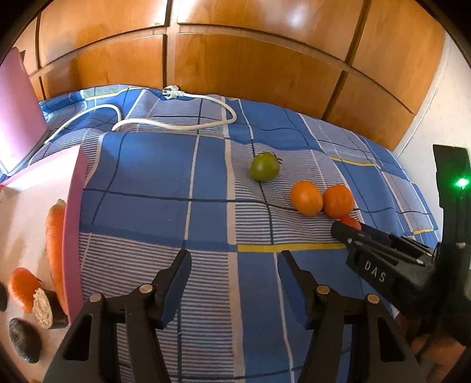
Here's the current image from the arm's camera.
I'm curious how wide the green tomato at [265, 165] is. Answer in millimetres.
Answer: 31 millimetres
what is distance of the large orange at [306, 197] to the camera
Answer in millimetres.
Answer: The large orange at [306, 197] sits about 173 millimetres away.
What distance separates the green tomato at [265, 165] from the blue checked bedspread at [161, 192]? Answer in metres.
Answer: About 0.112 metres, straight-line.
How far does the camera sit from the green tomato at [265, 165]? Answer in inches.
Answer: Depth: 7.5 inches.
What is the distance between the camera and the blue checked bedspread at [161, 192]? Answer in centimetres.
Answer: Depth: 17.2 centimetres.
